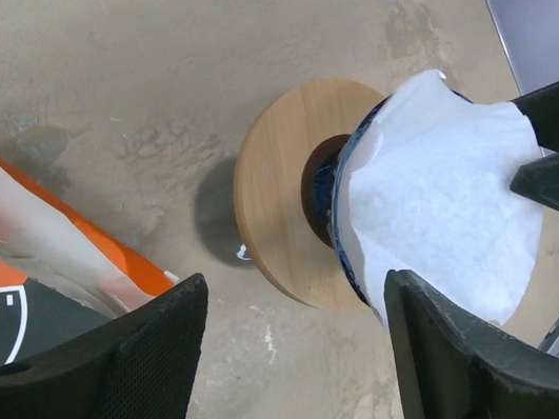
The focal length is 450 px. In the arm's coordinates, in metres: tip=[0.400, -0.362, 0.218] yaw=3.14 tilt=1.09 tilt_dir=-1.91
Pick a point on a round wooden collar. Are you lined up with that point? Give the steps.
Round wooden collar: pixel (319, 111)
Going straight down, the gripper lands at: (161, 274)
Gap right in the image ≈ 0.039 m
Gap up in the image ≈ 0.081 m
Image right, in the arm's axes = (cos(yaw), sin(yaw)) = (cos(3.14), sin(3.14)) = (-1.000, 0.002)
Image up, in the arm's axes = (-sin(yaw), cos(yaw)) = (-0.002, -1.000)
Move = gap right × image right + gap up × image up = 0.039 × (-1.000, 0.002) + 0.081 × (-0.002, -1.000) = (-0.039, -0.081) m
Target = tip + move = (0.400, -0.362) + (-0.039, -0.081) = (0.361, -0.443) m
Distance to move = √((-0.039)² + (-0.081)²) = 0.090 m
Lined up (within 0.02 m)? 0.090 ≥ 0.02, so no
